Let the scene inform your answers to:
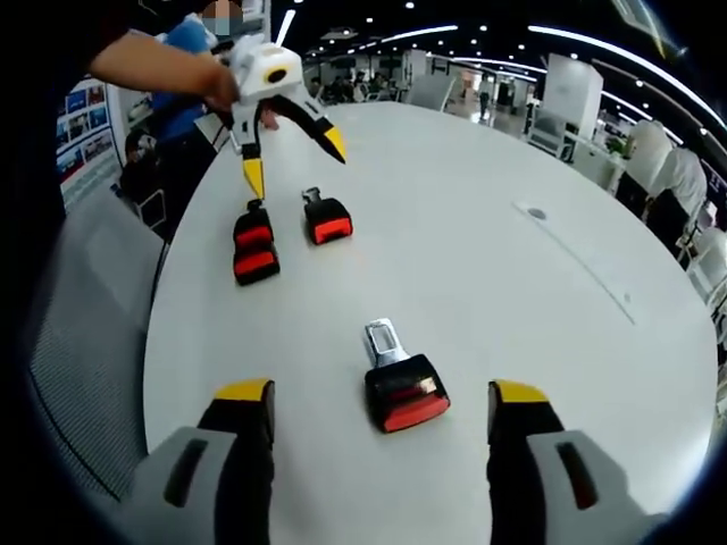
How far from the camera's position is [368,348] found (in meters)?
0.19

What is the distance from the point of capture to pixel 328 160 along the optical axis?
0.49m

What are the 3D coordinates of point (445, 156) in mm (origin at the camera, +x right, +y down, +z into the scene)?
(178, -296, 512)

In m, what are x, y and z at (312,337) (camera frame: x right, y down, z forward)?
(-0.052, 0.052, 0.200)

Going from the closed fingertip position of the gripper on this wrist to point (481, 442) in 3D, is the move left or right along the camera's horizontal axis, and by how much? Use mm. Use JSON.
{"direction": "right", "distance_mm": 76}

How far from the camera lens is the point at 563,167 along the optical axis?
594mm

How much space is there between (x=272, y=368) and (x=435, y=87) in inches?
66.73

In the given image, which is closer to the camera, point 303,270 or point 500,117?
point 303,270

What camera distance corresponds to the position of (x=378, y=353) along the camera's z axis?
0.581 ft

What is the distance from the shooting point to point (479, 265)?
0.26 meters

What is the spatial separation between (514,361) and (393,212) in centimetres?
24.5

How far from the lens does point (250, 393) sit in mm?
74

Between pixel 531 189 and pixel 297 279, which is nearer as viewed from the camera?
pixel 297 279

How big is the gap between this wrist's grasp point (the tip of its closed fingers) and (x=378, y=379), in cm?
2.3

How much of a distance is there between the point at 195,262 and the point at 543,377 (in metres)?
0.43

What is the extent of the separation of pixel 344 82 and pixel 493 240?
6.08m

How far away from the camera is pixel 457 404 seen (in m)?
0.16

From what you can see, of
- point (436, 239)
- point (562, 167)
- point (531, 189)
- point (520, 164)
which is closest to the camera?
point (436, 239)

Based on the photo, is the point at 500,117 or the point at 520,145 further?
the point at 500,117

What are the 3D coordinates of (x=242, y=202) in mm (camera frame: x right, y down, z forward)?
(-238, -137, 378)

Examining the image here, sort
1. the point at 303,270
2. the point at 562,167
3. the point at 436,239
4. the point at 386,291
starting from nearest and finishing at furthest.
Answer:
the point at 386,291 → the point at 303,270 → the point at 436,239 → the point at 562,167

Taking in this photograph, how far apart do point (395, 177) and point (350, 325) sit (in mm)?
309

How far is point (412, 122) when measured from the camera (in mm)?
809

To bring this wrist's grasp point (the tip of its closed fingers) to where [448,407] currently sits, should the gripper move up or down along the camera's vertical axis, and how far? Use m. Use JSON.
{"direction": "down", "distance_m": 0.026}

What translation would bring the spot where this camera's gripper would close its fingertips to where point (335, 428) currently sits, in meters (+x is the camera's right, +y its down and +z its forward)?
(-0.031, 0.048, 0.022)

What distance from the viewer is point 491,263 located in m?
0.26

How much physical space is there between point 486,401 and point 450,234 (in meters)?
0.21
